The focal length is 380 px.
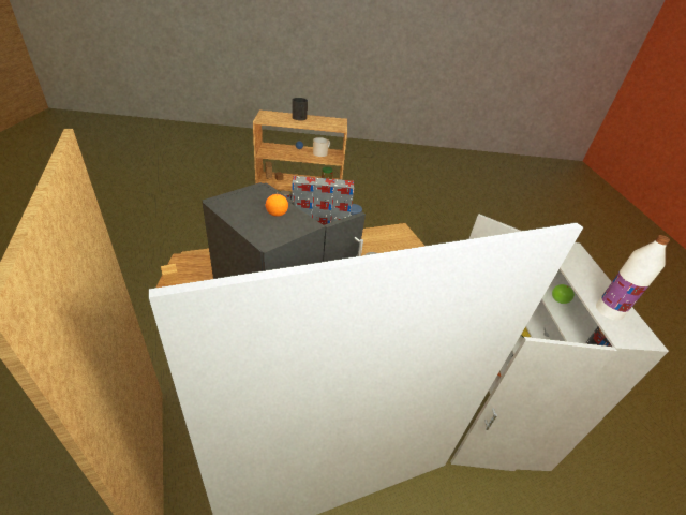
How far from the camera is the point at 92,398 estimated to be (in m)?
0.883

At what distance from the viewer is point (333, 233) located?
1.091 meters

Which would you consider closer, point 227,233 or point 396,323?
point 396,323

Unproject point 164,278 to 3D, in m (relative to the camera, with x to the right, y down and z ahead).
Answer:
(-0.575, 0.067, 1.231)

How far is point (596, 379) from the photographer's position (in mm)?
1295

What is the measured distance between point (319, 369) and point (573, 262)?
1206mm

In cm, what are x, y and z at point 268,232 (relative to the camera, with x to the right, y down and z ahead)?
(-19.7, -6.7, 101.2)

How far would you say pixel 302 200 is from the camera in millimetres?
1300

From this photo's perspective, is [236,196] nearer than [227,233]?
No

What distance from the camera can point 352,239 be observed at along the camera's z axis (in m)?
1.162

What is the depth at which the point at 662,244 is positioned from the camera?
3.730ft

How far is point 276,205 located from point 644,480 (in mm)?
2057

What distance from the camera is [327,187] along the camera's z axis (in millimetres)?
1272

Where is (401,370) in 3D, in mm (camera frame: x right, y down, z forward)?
(158, 307, 1036)

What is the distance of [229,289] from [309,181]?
2.295 feet

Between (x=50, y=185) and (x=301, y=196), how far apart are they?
68.0cm

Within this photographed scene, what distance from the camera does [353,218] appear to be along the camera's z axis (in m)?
1.110

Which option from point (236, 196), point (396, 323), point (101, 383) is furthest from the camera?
point (236, 196)

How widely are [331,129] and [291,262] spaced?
129.1 centimetres

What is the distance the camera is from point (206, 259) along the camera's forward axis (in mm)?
1370

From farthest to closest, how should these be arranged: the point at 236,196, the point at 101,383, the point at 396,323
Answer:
the point at 236,196 > the point at 101,383 > the point at 396,323

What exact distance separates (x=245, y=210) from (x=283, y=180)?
1366mm
